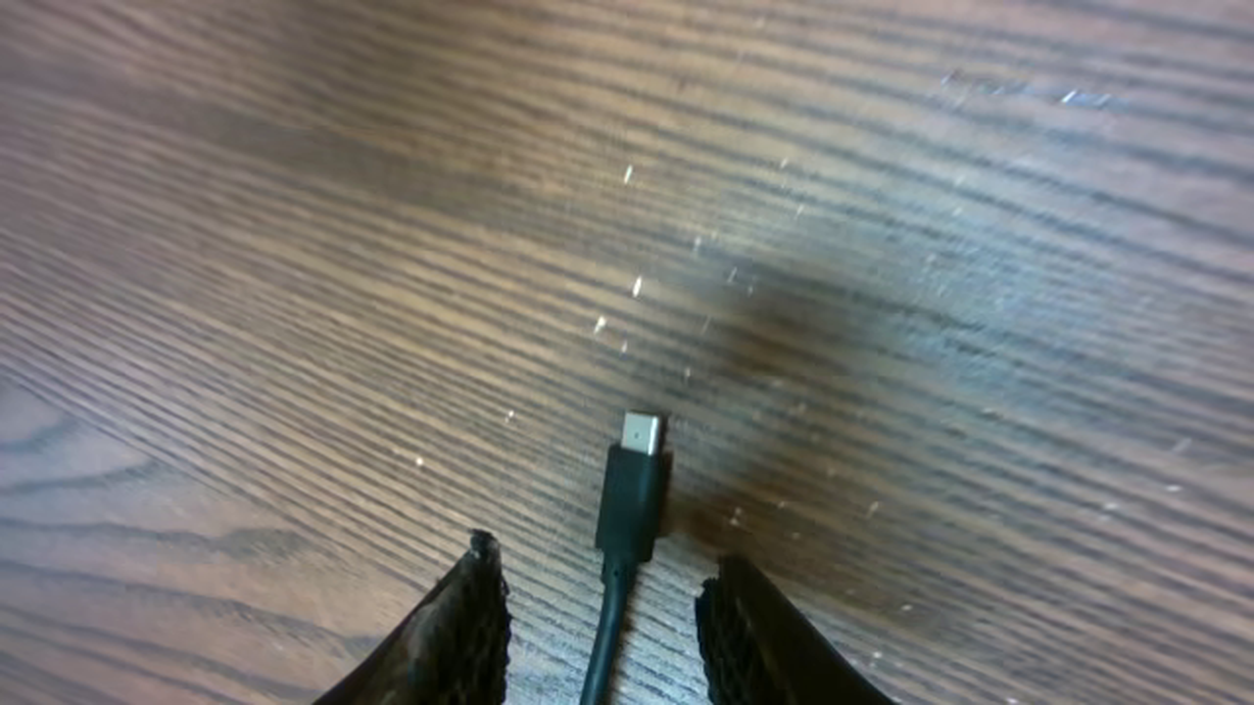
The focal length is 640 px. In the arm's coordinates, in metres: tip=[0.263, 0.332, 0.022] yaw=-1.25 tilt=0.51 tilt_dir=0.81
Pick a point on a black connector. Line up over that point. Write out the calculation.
Black connector: at (631, 486)
Where the gripper would land: (657, 535)
Offset right in the picture: about -0.004 m
Offset up in the picture: about 0.009 m
Picture right, in the arm's axes = (cos(yaw), sin(yaw)) = (cos(-1.25), sin(-1.25)) = (0.315, -0.949)
Picture up, in the arm's axes = (-sin(yaw), cos(yaw)) = (0.949, 0.315)
Move = offset right * picture right + offset up * picture up = -0.004 * (0.315, -0.949) + 0.009 * (0.949, 0.315) = (0.007, 0.007) m
Target = tip + move = (0.263, 0.332) + (0.007, 0.007) = (0.270, 0.339) m
Length of the move = sqrt(0.007^2 + 0.007^2) = 0.010 m
Lined up before the move (within 0.02 m)? 0.010 < 0.02, so yes
